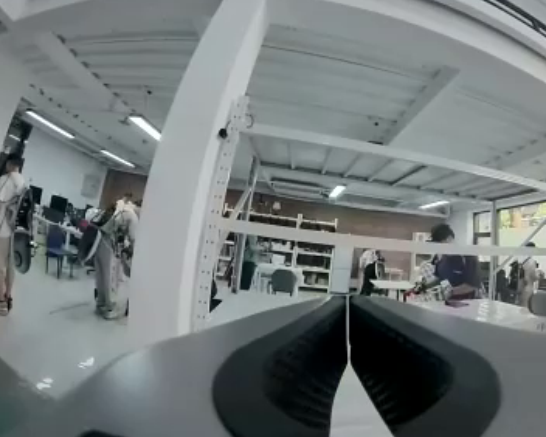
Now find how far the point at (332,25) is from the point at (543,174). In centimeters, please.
480.1 centimeters
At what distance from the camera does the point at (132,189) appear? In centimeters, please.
574.5 centimeters
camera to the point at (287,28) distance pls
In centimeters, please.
145.2 centimeters
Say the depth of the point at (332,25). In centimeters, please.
106.2 centimeters
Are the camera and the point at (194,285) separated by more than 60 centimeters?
Yep
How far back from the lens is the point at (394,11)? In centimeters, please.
87.1 centimeters
